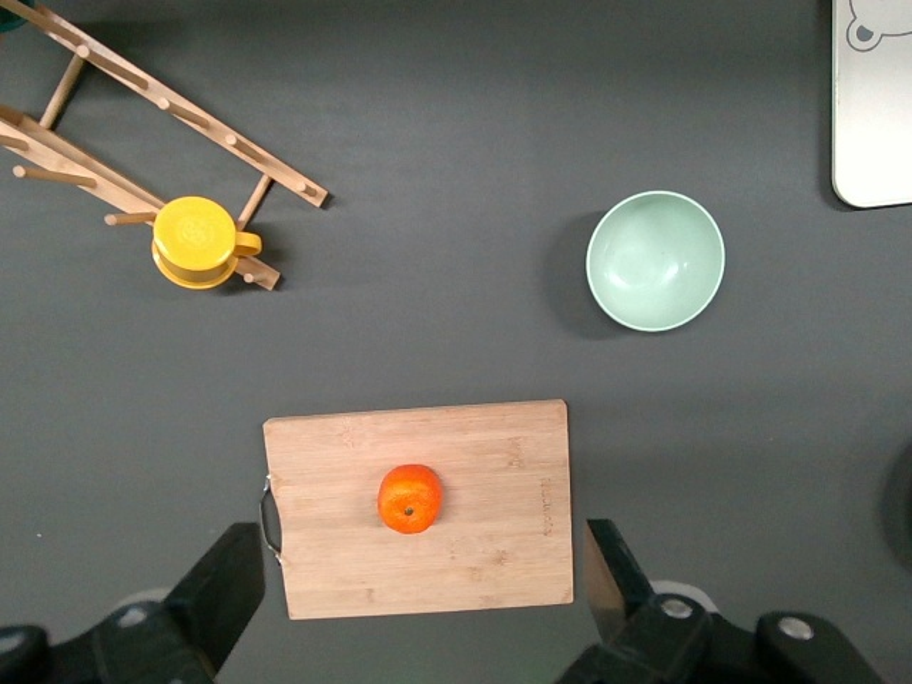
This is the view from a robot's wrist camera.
**Which piece, left or right, would the orange at [409, 498] land in if the picture were sliced top to bottom at a point between the orange at [409, 498] and the yellow cup?**
right

**If the gripper moves right in the camera's view, relative to the yellow cup is it heading toward it or away from it?**
away from it

**If a wipe transition reveals the image starting from the left edge, is the gripper revealed before or after the orange at [409, 498]?**
after

